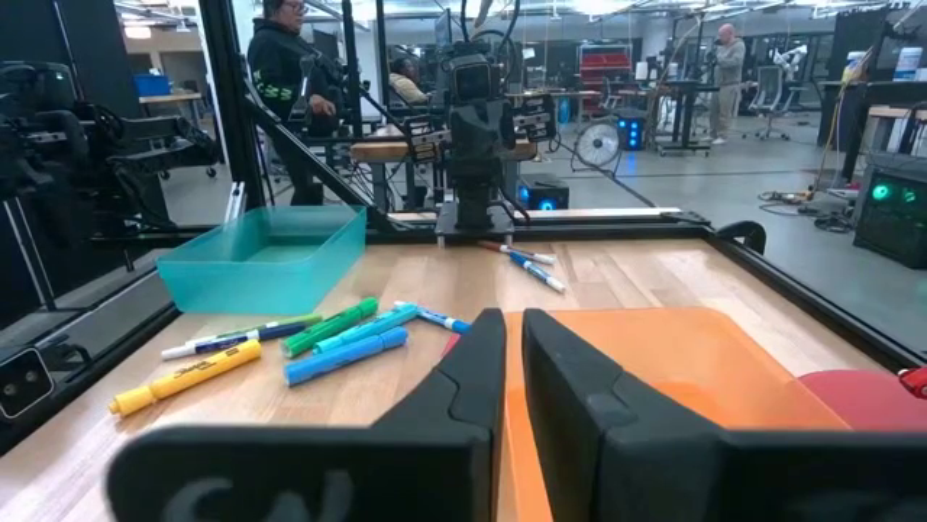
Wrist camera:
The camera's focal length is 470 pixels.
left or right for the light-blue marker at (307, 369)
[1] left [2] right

1

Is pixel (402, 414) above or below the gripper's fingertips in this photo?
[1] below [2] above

1

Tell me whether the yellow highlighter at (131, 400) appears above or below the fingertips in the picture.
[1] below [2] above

1

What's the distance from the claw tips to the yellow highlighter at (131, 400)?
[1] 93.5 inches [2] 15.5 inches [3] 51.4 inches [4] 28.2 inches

2

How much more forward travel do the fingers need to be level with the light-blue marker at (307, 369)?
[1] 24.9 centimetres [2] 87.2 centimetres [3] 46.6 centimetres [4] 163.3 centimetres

1

